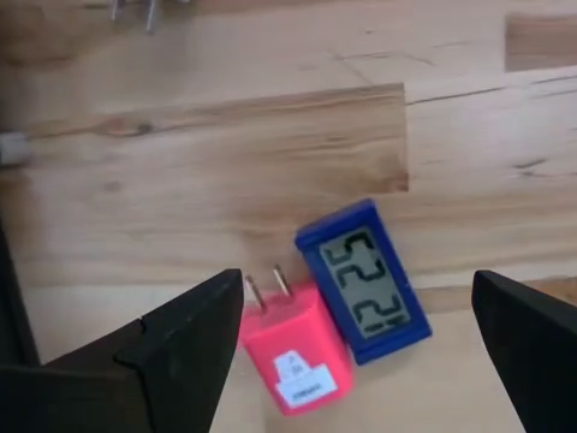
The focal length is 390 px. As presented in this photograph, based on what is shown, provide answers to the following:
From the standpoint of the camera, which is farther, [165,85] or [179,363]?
[165,85]

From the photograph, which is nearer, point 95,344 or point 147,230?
point 95,344

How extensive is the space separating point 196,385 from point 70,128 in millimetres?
138

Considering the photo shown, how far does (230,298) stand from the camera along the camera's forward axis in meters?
0.09

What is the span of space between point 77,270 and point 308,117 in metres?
0.12

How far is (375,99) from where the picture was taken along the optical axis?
0.15m

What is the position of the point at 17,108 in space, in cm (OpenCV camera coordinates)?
(-11.3, -4.5, 17.1)

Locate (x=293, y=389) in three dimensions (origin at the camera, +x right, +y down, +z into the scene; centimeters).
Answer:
(0.2, 6.6, 14.7)

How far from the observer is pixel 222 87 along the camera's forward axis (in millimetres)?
160

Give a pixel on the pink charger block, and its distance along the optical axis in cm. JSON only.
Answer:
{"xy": [291, 343], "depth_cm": 14.4}

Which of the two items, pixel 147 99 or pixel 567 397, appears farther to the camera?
pixel 147 99

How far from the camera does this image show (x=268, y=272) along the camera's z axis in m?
0.17

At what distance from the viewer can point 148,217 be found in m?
0.17

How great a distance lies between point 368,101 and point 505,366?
10.8 centimetres

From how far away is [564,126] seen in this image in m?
0.15

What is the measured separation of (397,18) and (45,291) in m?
0.20

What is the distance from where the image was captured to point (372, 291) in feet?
0.53

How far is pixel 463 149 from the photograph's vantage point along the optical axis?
0.15m

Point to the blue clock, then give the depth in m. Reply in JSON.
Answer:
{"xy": [362, 280], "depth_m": 0.160}
